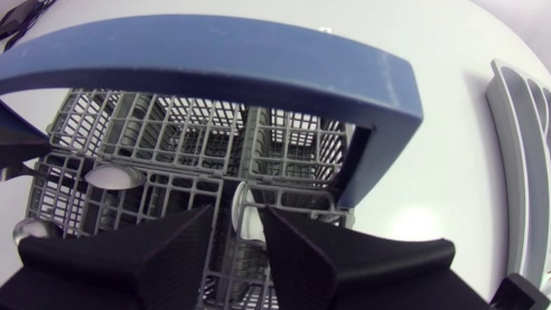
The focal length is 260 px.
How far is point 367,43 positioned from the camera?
1.067ft

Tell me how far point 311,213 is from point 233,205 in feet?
0.13

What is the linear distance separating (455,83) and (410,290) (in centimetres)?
38.1

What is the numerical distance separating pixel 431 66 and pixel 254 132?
0.32 meters

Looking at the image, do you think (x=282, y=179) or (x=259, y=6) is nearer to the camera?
(x=282, y=179)

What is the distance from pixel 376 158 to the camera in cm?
6.6

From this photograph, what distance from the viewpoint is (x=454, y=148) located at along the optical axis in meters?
0.27

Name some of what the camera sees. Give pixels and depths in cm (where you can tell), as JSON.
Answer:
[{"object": "blue handle", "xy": [195, 63], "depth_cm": 4.1}, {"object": "silver utensil handle", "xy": [245, 216], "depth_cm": 12.2}, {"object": "organizer", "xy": [541, 169]}]

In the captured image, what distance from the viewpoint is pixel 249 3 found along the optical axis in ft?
1.18

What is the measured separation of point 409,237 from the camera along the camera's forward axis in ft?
0.76

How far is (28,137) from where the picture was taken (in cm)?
7.1

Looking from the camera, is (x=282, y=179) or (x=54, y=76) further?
(x=282, y=179)

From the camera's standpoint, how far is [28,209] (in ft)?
0.39

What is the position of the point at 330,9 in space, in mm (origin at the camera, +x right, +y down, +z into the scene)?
(95, -229, 353)

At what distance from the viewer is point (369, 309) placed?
40 mm

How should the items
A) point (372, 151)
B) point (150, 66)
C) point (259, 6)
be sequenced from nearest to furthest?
point (150, 66)
point (372, 151)
point (259, 6)

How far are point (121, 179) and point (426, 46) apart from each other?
1.405 ft

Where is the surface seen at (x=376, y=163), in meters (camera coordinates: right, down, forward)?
(0.030, 0.003, 0.070)
